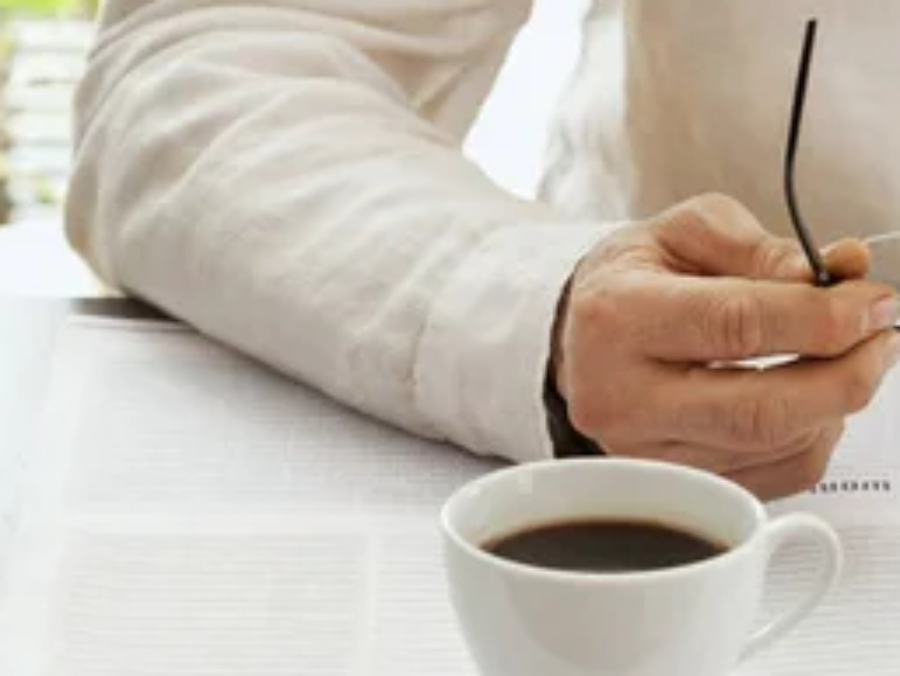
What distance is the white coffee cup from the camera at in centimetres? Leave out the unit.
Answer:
101.7
